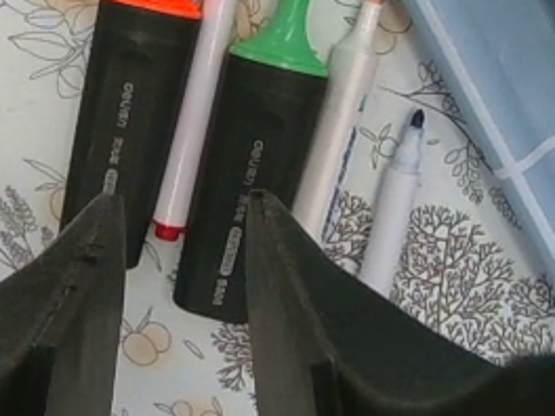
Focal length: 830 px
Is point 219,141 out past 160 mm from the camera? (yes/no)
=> Yes
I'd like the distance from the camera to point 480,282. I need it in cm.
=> Approximately 24.5 cm
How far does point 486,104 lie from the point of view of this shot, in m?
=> Approximately 0.215 m
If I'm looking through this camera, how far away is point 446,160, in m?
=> Approximately 0.236 m
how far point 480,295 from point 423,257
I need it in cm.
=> Approximately 2.0 cm
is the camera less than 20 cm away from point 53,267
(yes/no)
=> Yes
